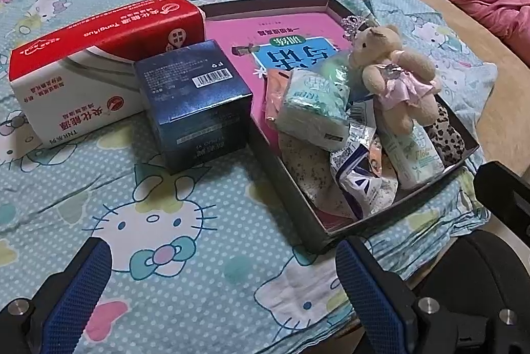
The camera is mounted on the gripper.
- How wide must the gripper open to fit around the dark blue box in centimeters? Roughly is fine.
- 8 centimetres
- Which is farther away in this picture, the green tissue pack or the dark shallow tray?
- the dark shallow tray
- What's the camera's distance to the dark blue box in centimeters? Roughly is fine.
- 22 centimetres
